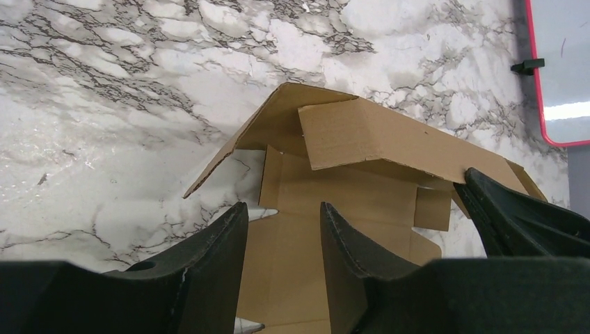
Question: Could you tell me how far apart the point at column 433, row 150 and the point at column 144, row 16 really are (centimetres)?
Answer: 22 centimetres

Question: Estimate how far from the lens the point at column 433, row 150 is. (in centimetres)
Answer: 20 centimetres

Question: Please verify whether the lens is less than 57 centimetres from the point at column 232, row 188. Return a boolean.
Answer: true

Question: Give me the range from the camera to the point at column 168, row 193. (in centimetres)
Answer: 21 centimetres

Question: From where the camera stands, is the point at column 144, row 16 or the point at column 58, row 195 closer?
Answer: the point at column 58, row 195

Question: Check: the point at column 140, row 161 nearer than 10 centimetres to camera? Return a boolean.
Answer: false

